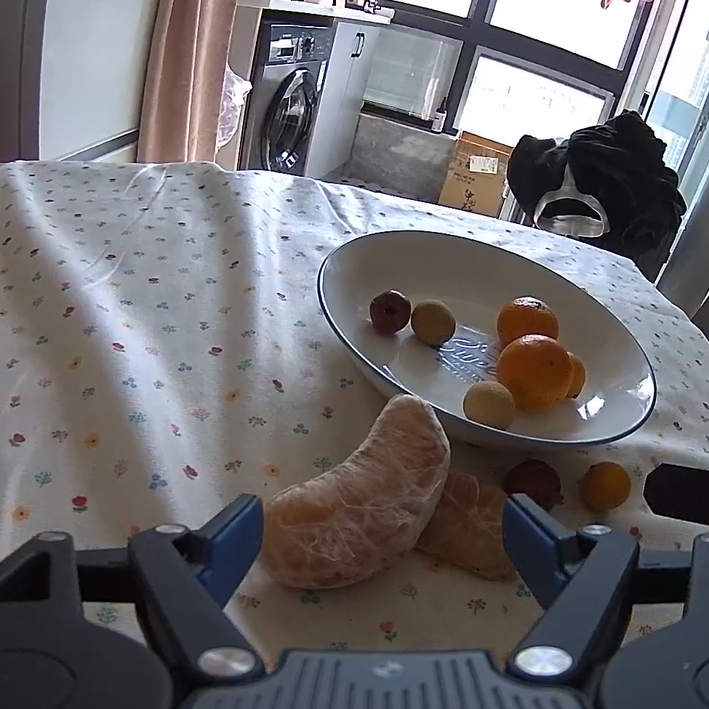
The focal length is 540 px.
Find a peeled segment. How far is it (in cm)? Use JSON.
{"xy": [337, 528], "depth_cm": 18.9}
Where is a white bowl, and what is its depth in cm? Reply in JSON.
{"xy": [473, 275], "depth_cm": 38.1}
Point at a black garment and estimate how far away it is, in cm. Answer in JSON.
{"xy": [615, 161], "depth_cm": 112.4}
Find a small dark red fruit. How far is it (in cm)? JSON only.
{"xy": [389, 308], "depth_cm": 31.3}
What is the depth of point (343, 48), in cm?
203.2
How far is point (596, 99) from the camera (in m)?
2.439
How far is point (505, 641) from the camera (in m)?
0.190
